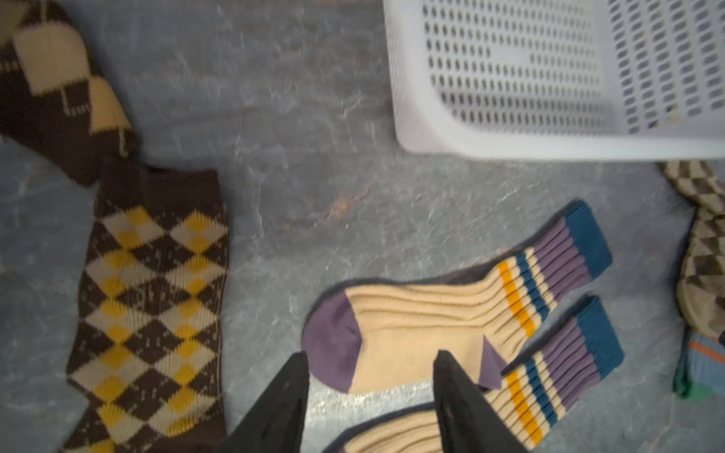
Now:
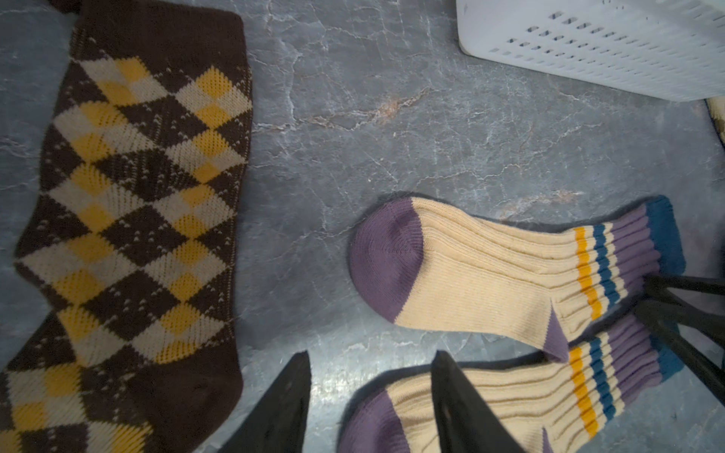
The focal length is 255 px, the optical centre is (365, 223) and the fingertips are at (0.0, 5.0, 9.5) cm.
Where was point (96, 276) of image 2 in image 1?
[121, 378]
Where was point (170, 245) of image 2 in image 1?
[172, 346]
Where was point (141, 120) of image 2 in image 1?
[146, 256]
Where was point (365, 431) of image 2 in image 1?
out of view
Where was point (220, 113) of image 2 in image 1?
[203, 241]
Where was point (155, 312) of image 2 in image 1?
[163, 397]
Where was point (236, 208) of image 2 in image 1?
[219, 312]
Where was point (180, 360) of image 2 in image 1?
[183, 433]
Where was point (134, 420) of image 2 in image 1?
out of view
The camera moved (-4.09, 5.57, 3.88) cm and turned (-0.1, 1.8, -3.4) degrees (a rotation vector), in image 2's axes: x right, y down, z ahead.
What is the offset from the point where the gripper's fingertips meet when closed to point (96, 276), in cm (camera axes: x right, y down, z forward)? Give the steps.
Match in image 1: (121, 378)
Lens distortion: small, but non-square pixels can throw off triangulation
Depth by eye ≈ 10.8 cm
Right of the camera = (x - centre x) × depth / focal length = (96 - 365) × 10.8 / 255 = -11.4 cm
Down from the camera = (y - centre y) × depth / focal length = (276 - 223) × 10.8 / 255 = 2.2 cm
From the fingertips = (right, down, depth) - fingertips = (-11.4, 2.2, 10.8) - (0.0, 5.0, 9.5) = (-11.4, -2.8, 1.3) cm
Between the fingers? no
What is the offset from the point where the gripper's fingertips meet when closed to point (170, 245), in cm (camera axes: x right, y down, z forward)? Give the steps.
Match in image 1: (172, 346)
Lens distortion: small, but non-square pixels can throw off triangulation
Depth by eye ≈ 11.9 cm
Right of the camera = (x - centre x) × depth / focal length = (170 - 365) × 11.9 / 255 = -9.1 cm
Down from the camera = (y - centre y) × depth / focal length = (245 - 223) × 11.9 / 255 = 1.0 cm
From the fingertips = (right, down, depth) - fingertips = (-9.1, 1.0, 11.9) - (0.0, 5.0, 9.5) = (-9.1, -4.0, 2.4) cm
Between the fingers? no
